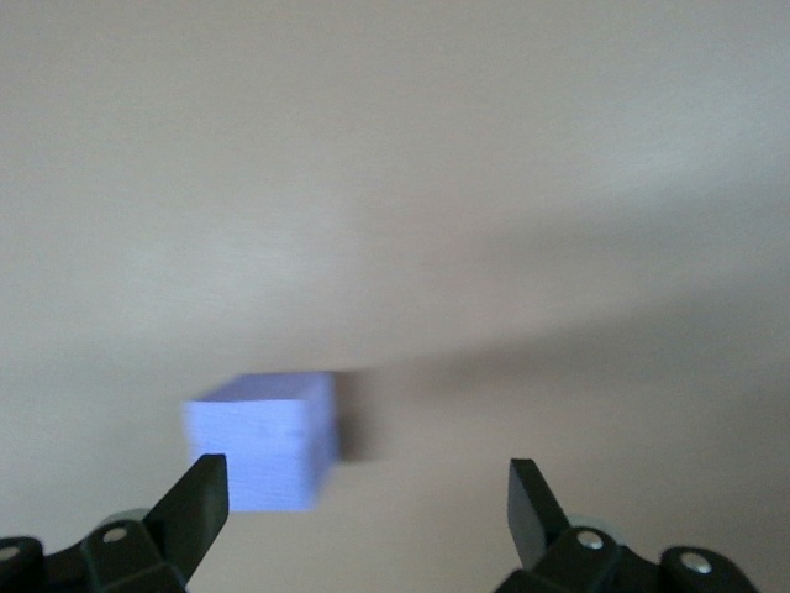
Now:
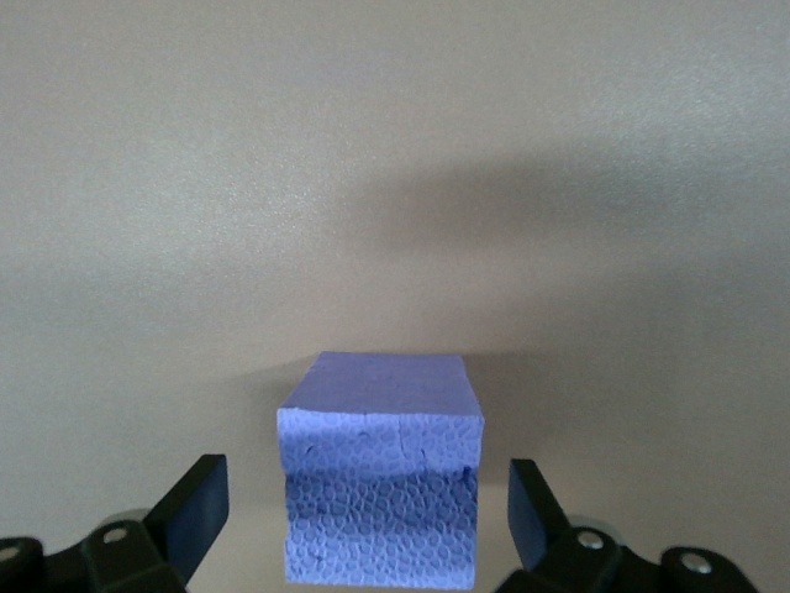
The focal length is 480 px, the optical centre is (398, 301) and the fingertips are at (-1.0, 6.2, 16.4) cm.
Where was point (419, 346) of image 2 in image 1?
[301, 366]
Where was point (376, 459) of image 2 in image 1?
[243, 430]
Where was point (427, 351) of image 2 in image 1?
[311, 370]
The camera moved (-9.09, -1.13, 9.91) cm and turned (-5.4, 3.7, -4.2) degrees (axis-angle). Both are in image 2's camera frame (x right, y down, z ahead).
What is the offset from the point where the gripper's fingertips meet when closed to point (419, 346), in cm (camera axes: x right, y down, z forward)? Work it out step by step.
Same point in image 1: (301, 366)
Lens distortion: small
Without the rotation = (301, 366) rotated by (5.4, -3.7, 4.2) degrees = (266, 313)
Parallax in x = 266 − 419 = -153 px
Pixels from centre = 266 − 398 = -132 px
Depth = (focal length × move right − pixels from centre × move ahead) / parallax = (480 × (-9.09) − (-132) × 9.91) / (-153) = (-4363.2 − (-1308.12)) / (-153) = -3055.08 / (-153) = 20.0 cm
Right of the camera = (x − centre x) × depth / focal length = (419 − 398) × 20.0 / 480 = 0.9 cm
Down from the camera = (y − centre y) × depth / focal length = (346 − 301) × 20.0 / 480 = 1.9 cm
From the fingertips = (right, down, depth) − fingertips = (0.9, 1.9, 20.0) − (-1.0, 6.2, 16.4) = (1.9, -4.3, 3.6) cm
Would closing now pinch that exact spot? no
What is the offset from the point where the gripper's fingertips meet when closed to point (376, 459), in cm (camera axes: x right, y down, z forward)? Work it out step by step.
Same point in image 1: (243, 430)
Lens distortion: small
Without the rotation = (243, 430) rotated by (5.4, -3.7, 4.2) degrees = (204, 372)
Parallax in x = 204 − 376 = -172 px
Pixels from centre = 204 − 398 = -194 px
Depth = (focal length × move right − pixels from centre × move ahead) / parallax = (480 × (-9.09) − (-194) × 9.91) / (-172) = (-4363.2 − (-1922.54)) / (-172) = -2440.66 / (-172) = 14.2 cm
Right of the camera = (x − centre x) × depth / focal length = (376 − 398) × 14.2 / 480 = -0.7 cm
Down from the camera = (y − centre y) × depth / focal length = (459 − 301) × 14.2 / 480 = 4.7 cm
From the fingertips = (right, down, depth) − fingertips = (-0.7, 4.7, 14.2) − (-1.0, 6.2, 16.4) = (0.3, -1.5, -2.2) cm
Would closing now pinch that exact spot? maybe
